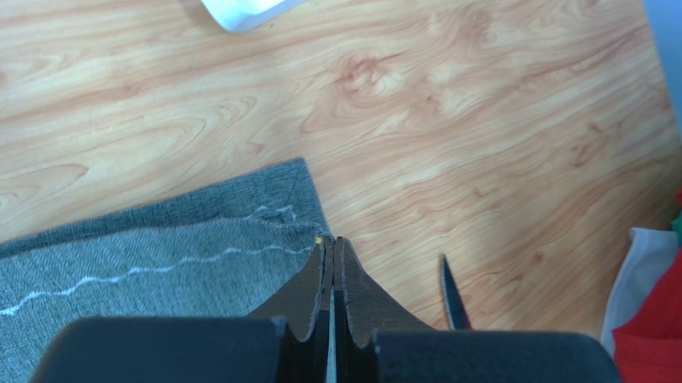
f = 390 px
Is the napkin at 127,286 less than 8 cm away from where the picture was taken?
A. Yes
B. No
B
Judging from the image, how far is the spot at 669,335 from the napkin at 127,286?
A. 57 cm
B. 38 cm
B
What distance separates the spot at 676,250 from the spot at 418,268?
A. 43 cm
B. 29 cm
B
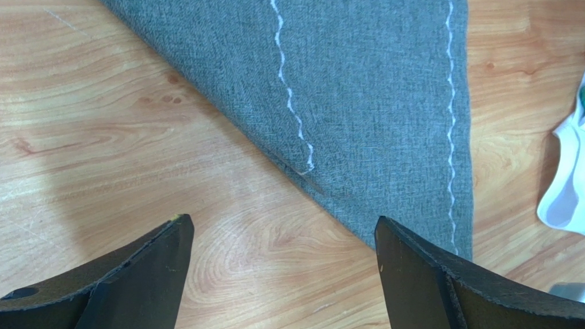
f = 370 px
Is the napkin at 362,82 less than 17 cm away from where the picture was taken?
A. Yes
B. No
B
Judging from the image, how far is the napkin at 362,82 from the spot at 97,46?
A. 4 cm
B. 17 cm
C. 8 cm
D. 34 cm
B
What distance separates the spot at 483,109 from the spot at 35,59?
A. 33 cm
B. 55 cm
A
